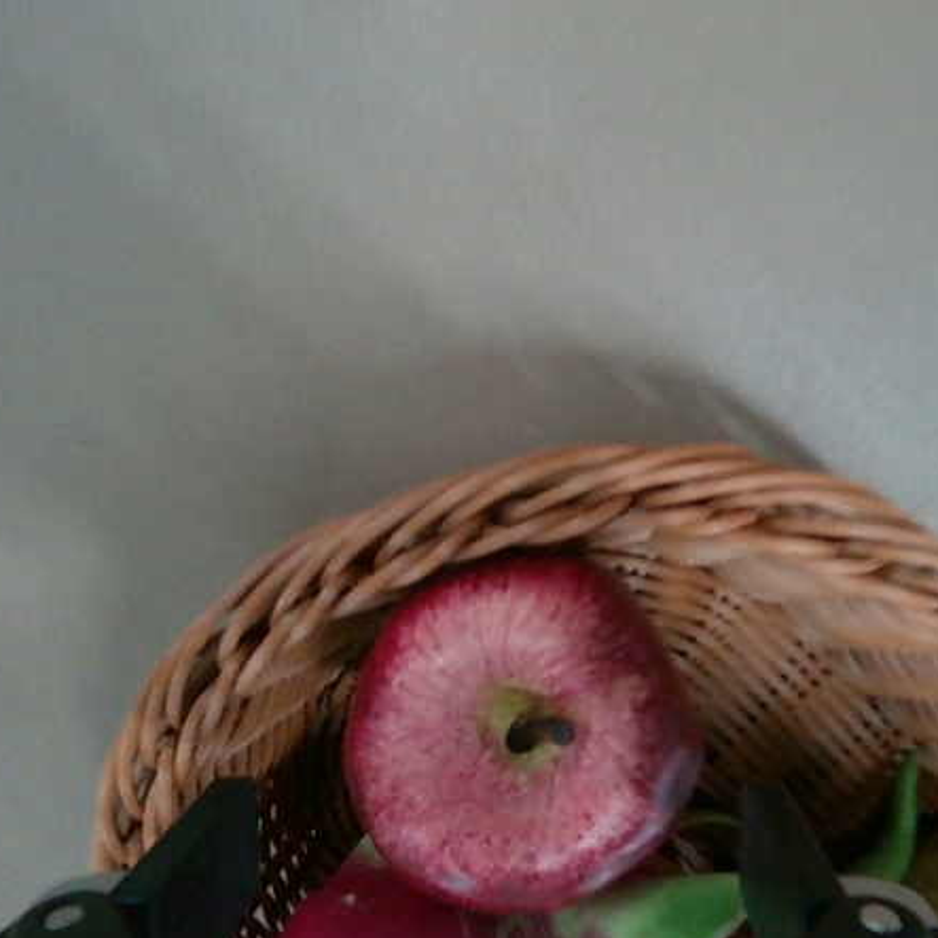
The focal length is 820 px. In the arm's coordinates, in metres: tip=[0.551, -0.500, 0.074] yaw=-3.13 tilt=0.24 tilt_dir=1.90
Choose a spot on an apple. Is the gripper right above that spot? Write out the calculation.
Apple: at (519, 731)
Where the gripper would land: (499, 827)
Offset right in the picture ≈ 0.005 m
Offset up in the picture ≈ 0.024 m
Picture right, in the arm's axes = (cos(yaw), sin(yaw)) = (cos(-3.13), sin(-3.13)) = (-1.000, -0.012)
Picture up, in the arm's axes = (-sin(yaw), cos(yaw)) = (0.012, -1.000)
Move = offset right × picture right + offset up × picture up = 0.005 × (-1.000, -0.012) + 0.024 × (0.012, -1.000) = (-0.005, -0.024) m
Target = tip + move = (0.551, -0.500) + (-0.005, -0.024) = (0.546, -0.524) m
Distance to move = √((-0.005)² + (-0.024)²) = 0.025 m
Lined up (within 0.02 m)? 0.025 ≥ 0.02, so no
